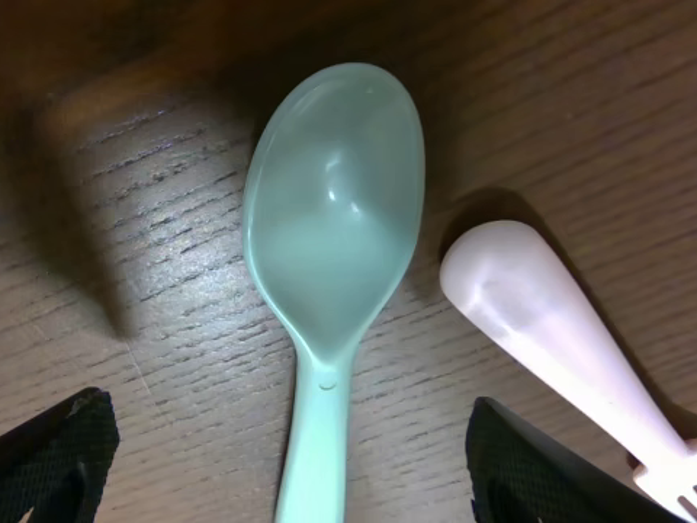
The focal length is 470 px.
(1) Would the gripper still be short of the white utensil at <510, 285> after advancing 3 centimeters in the direction it points? Format: JSON
Solution: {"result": false}
(2) Does the ray from the fingers go within 2.3 centimeters of the white utensil at <510, 285>? Format: JSON
Solution: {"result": false}
(3) Quick check: fingertips to the mint-green plastic spoon, along the approach axis, how far (cm)? Format: JSON
Solution: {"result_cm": 0.9}
(4) How far should the hand move laterally to line up with the mint-green plastic spoon (cm)? Format: JSON Count right as positive.
Solution: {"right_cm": 0.9}
(5) in gripper frame, up/down to the mint-green plastic spoon (cm)? Format: JSON Count down as positive.
Solution: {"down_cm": -5.0}
